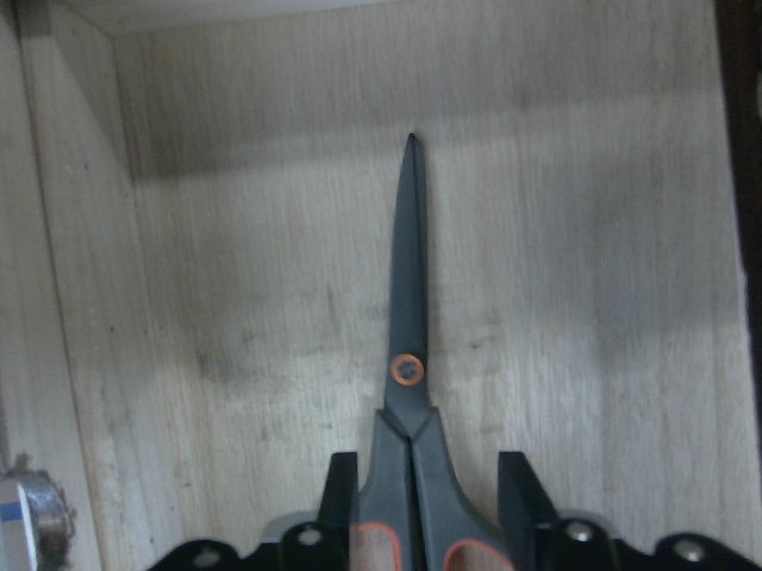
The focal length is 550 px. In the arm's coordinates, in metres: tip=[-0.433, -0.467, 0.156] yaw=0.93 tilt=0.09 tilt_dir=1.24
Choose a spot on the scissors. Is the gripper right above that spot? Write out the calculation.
Scissors: pixel (413, 506)
Going straight down, the gripper lands at: (413, 450)
Offset right in the picture ≈ 0.000 m
Offset up in the picture ≈ -0.020 m
Picture right, in the arm's axes = (cos(yaw), sin(yaw)) = (cos(0.93), sin(0.93)) = (0.598, 0.802)
Picture up, in the arm's axes = (-sin(yaw), cos(yaw)) = (-0.802, 0.598)
Move = offset right · picture right + offset up · picture up = 0.000 · (0.598, 0.802) + (-0.020) · (-0.802, 0.598) = (0.016, -0.012) m
New position = tip + move = (-0.433, -0.467) + (0.016, -0.012) = (-0.417, -0.479) m
Length of the move = √(0.016² + (-0.012)²) = 0.02000 m
Lined up (within 0.02 m)? 0.02000 ≥ 0.02, so no
